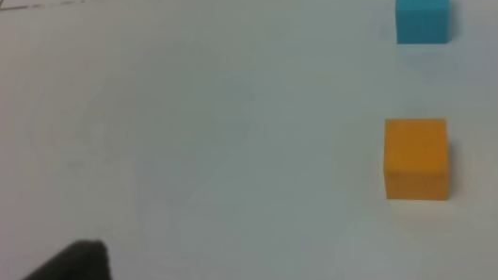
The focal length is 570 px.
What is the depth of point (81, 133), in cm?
46.7
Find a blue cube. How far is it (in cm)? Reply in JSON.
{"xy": [423, 5], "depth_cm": 43.5}
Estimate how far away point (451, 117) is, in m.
0.419
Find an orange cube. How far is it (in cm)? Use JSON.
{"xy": [414, 158], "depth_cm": 36.0}
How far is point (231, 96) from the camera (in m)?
0.465
